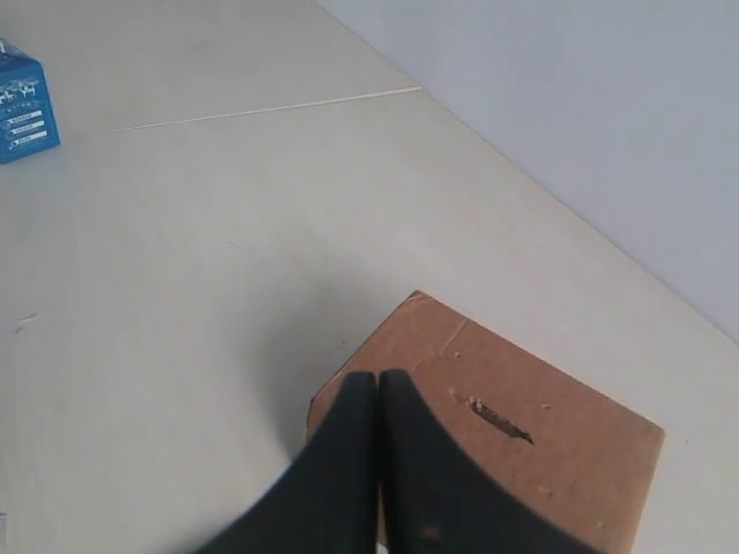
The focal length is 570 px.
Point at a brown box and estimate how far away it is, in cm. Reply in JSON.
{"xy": [579, 461], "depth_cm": 34.7}
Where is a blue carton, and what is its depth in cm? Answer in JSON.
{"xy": [29, 132], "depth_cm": 65.6}
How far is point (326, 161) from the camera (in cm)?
74.6
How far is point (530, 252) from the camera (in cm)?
66.5
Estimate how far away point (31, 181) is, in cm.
63.4
